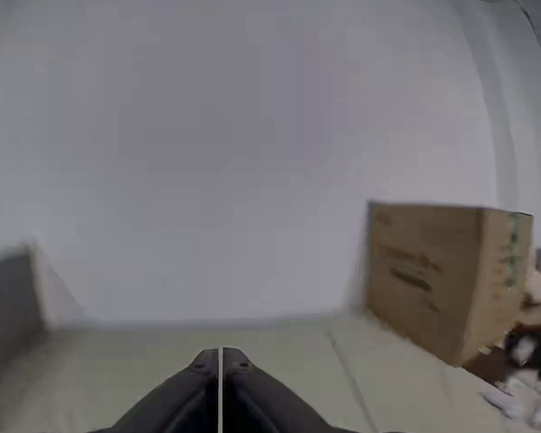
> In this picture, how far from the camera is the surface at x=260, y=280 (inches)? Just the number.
41.2
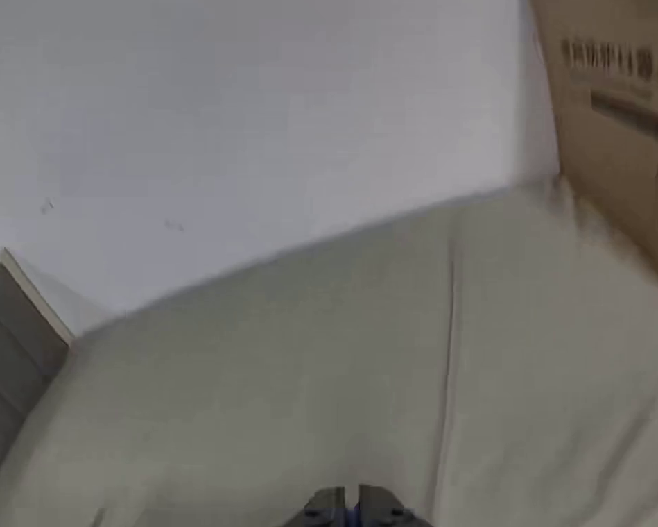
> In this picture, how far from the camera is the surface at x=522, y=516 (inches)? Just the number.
11.1
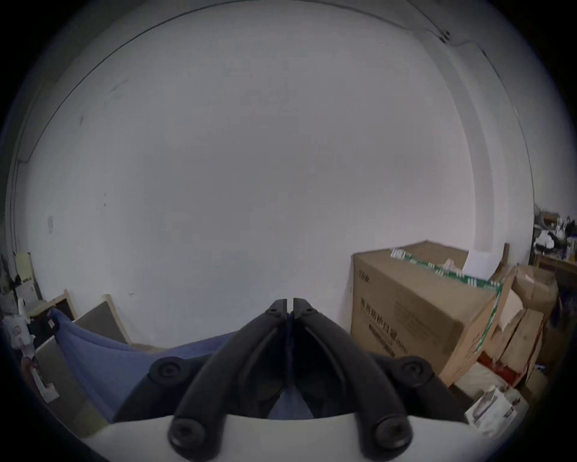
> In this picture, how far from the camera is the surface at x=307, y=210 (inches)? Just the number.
29.2
